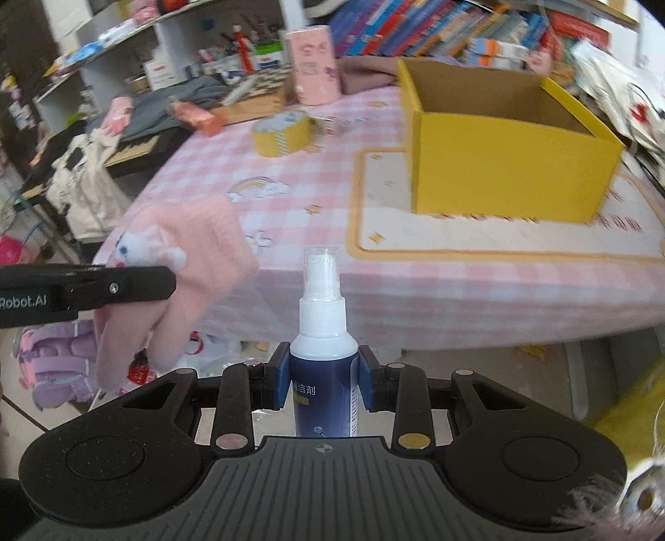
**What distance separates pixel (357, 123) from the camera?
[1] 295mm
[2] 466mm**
2

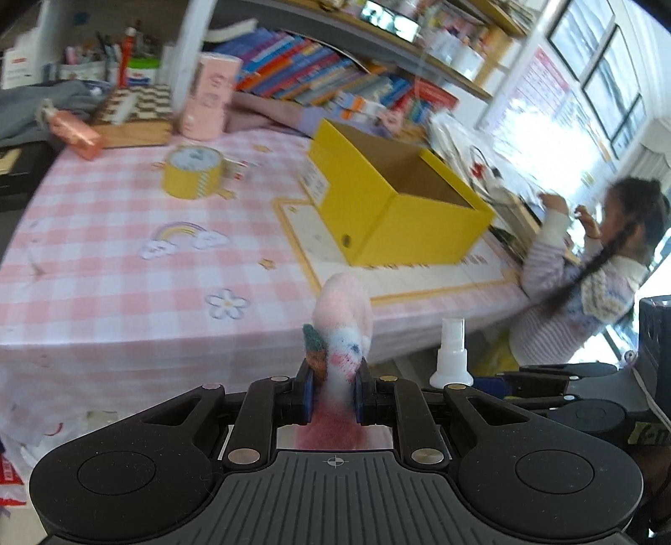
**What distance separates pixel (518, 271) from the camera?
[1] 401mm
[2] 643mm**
2

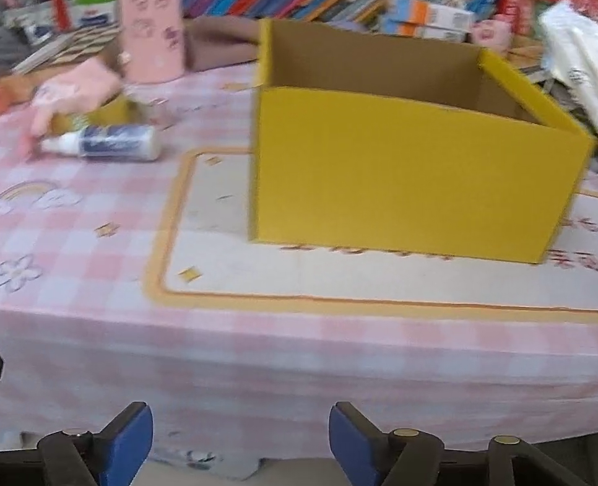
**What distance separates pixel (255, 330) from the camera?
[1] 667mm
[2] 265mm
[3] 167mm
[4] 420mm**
2

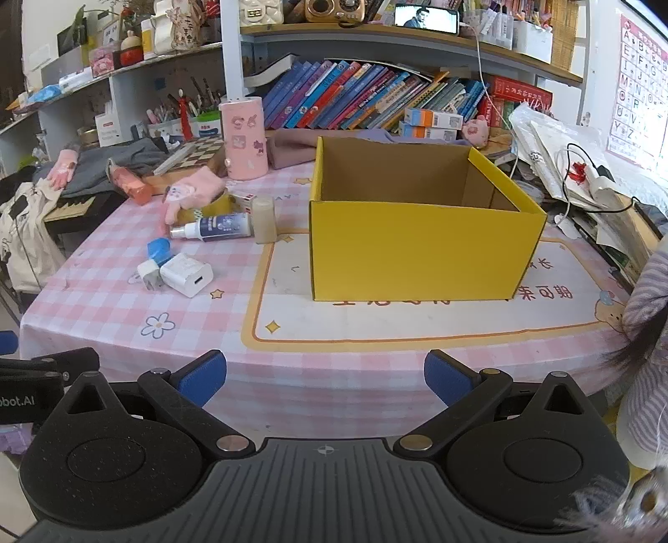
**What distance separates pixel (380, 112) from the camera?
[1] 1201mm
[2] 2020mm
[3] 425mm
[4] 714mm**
4

